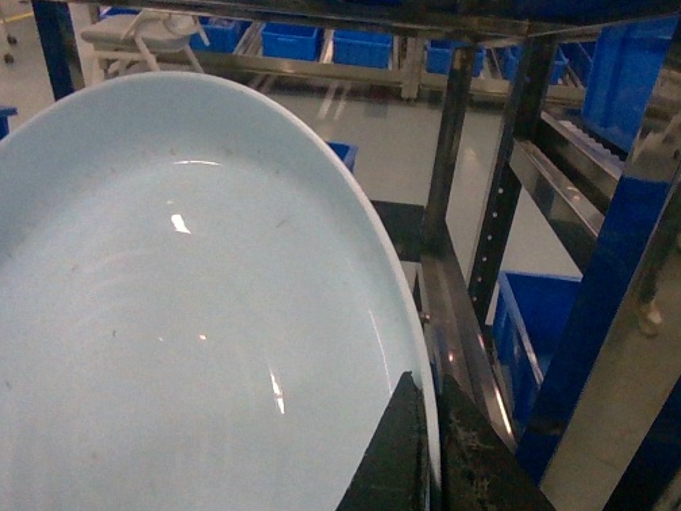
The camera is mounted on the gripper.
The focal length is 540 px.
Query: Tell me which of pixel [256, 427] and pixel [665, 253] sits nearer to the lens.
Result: Pixel [256, 427].
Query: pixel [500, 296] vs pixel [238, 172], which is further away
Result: Pixel [500, 296].
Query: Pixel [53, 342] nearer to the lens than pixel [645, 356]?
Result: Yes.
